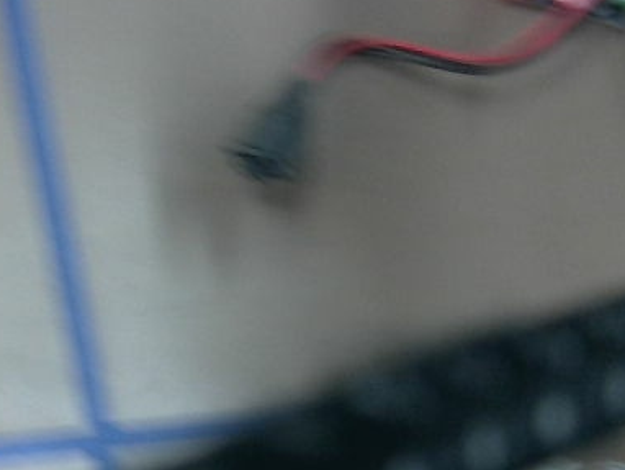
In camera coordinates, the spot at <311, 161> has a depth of 29.2 centimetres.
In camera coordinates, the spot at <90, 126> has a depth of 27.9 centimetres.
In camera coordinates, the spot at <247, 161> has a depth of 28.8 centimetres.
